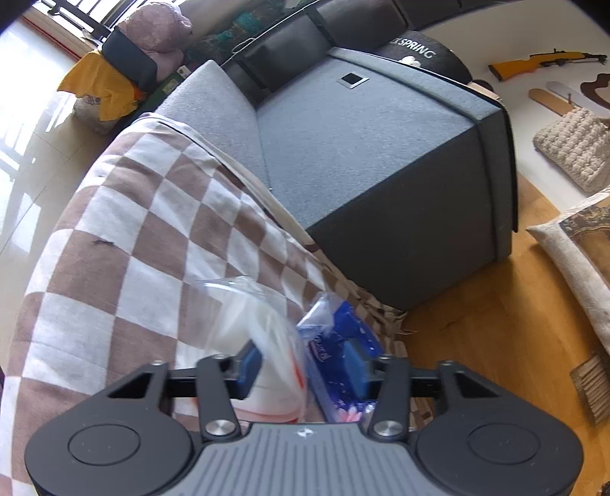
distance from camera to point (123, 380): 3.0 inches
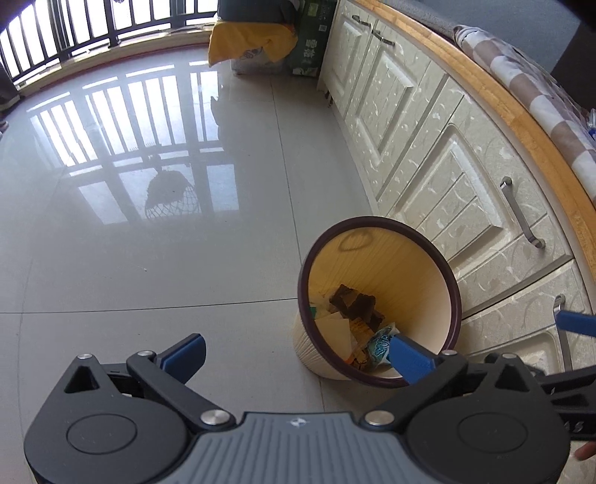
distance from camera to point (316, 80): 41.1 inches
